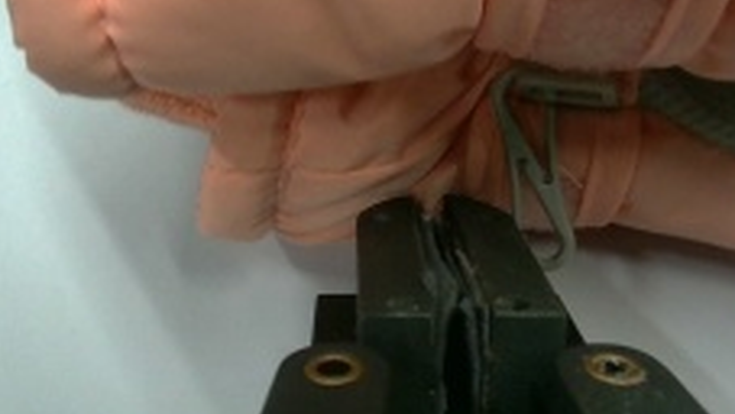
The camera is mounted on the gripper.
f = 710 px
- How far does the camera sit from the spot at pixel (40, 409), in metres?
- It's about 0.123 metres away.
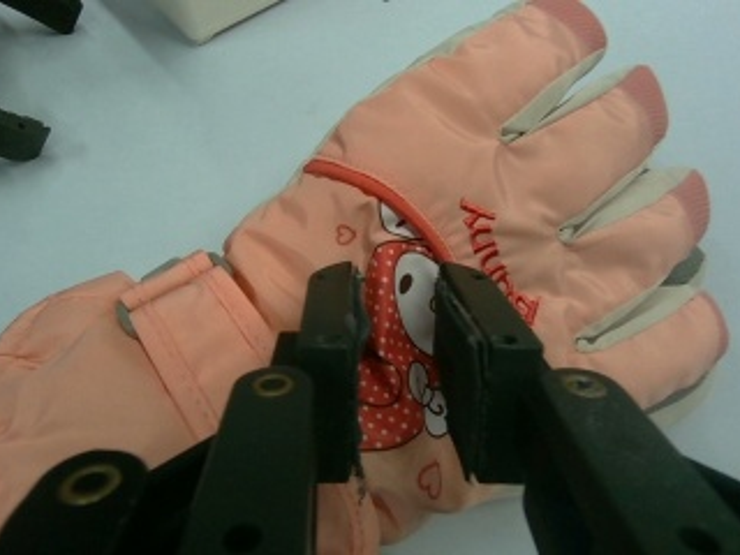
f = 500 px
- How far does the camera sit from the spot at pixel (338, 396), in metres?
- It's about 0.076 metres away.
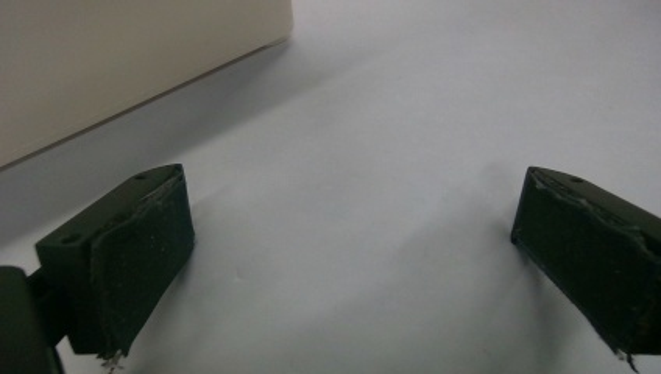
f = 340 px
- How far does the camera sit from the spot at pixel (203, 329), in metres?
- It's about 0.087 metres away.
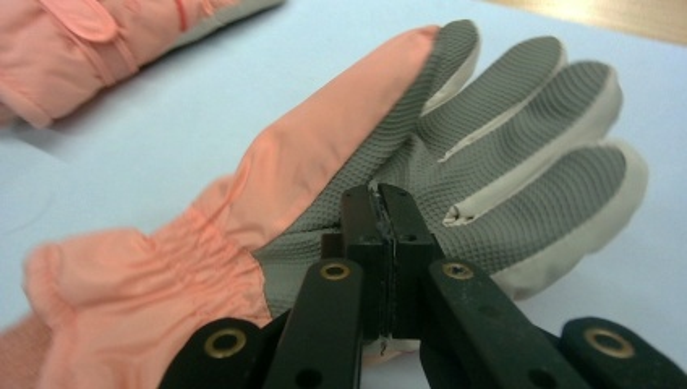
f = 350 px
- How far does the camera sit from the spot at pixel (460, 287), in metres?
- It's about 0.065 metres away.
